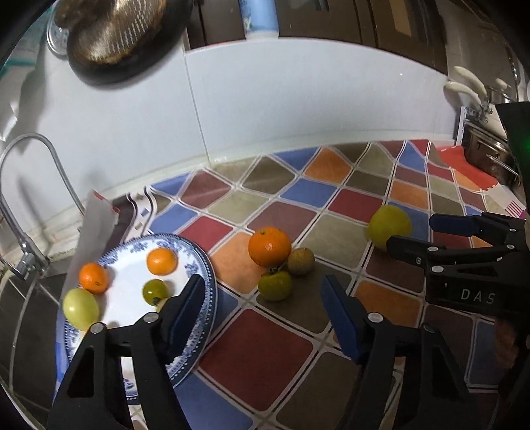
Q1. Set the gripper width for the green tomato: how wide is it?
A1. About 3.0 cm.

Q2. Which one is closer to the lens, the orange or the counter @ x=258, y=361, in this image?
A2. The counter.

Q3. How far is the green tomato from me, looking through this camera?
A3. About 16.4 cm.

